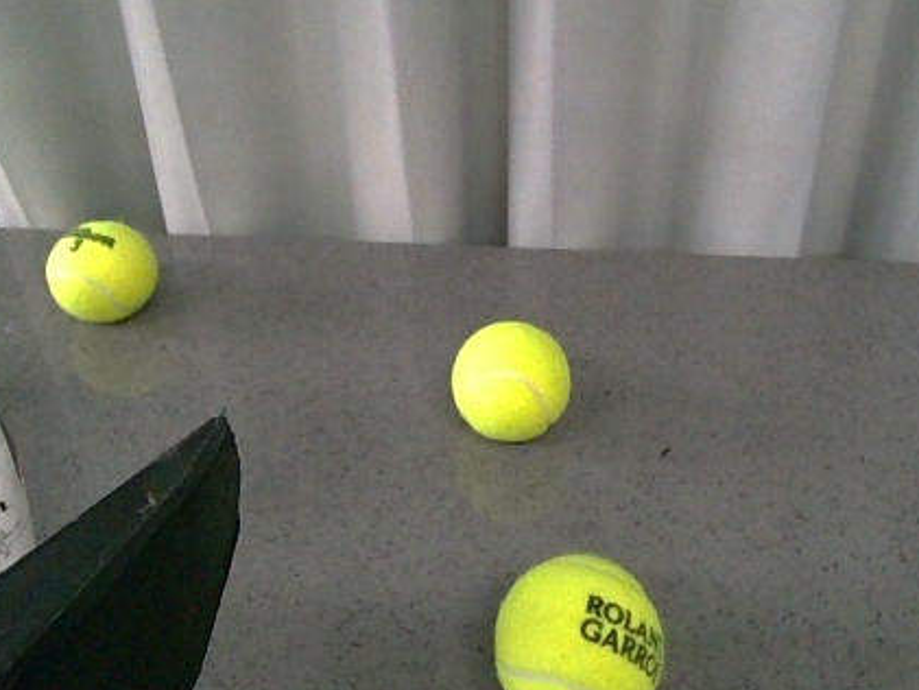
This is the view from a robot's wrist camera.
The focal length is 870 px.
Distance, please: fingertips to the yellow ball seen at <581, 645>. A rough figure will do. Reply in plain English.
The yellow ball seen at <581, 645> is located 246 mm from the end effector's fingertips.

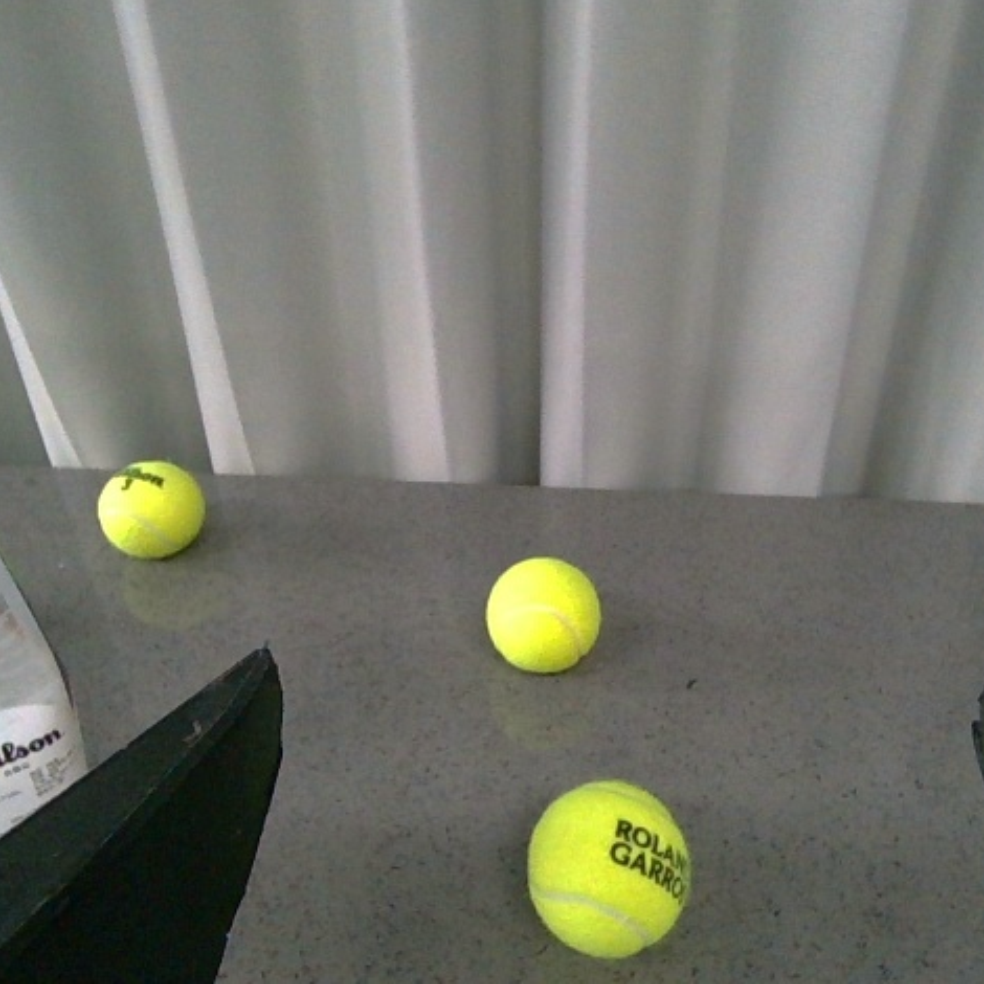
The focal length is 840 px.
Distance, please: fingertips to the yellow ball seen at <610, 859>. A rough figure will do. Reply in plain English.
The yellow ball seen at <610, 859> is located 246 mm from the end effector's fingertips.

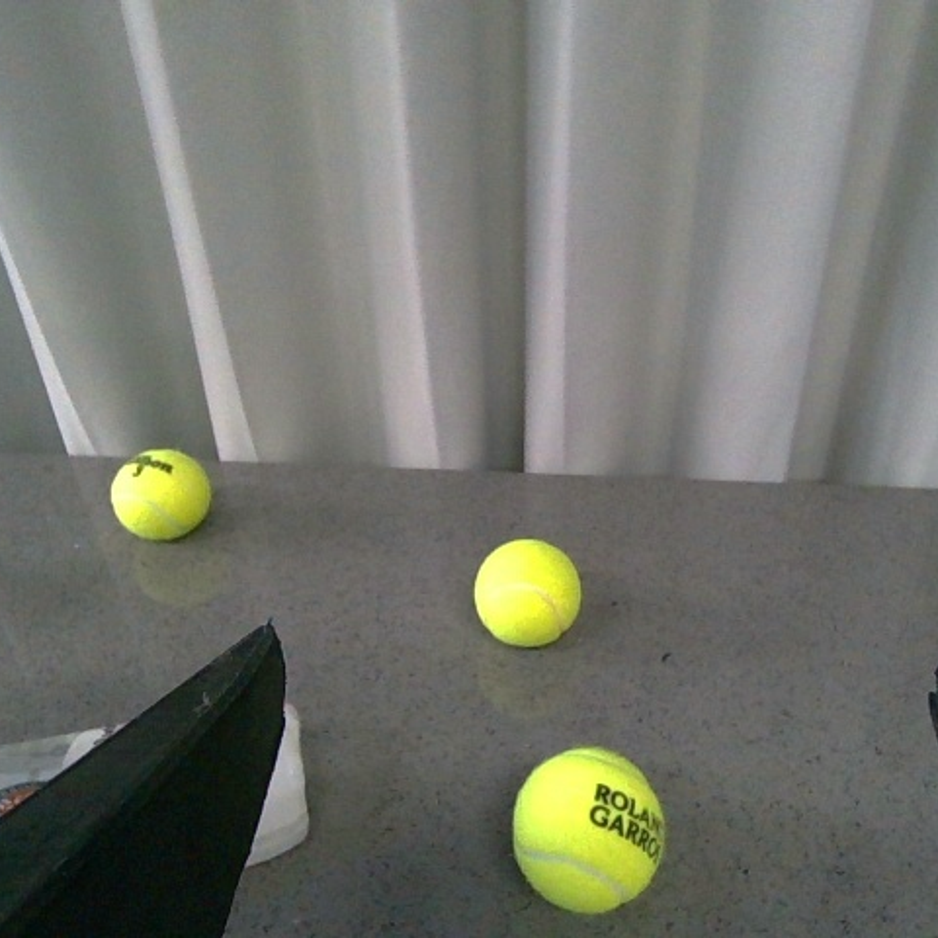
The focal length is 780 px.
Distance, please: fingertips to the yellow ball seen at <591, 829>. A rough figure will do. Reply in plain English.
The yellow ball seen at <591, 829> is located 246 mm from the end effector's fingertips.

